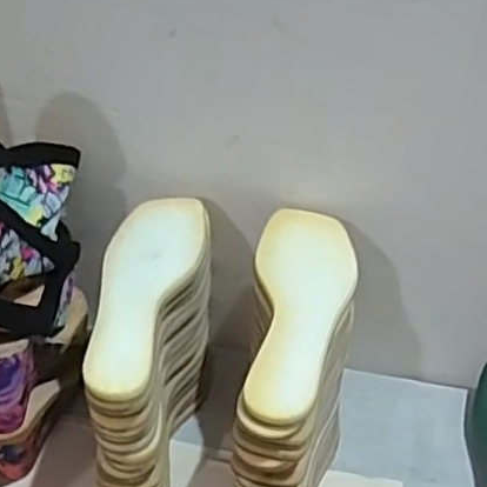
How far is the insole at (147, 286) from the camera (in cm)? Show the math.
Edges: (173, 197), (136, 397)
Physical span ≈ 16.9 cm
Apparent span = √((173 − 136)² + (397 − 197)²) = 203 px
Focal length ≈ 770 px
Distance = focal length × physical span ÷ apparent span = 770 × 16.9 ÷ 203 = 64.1 cm
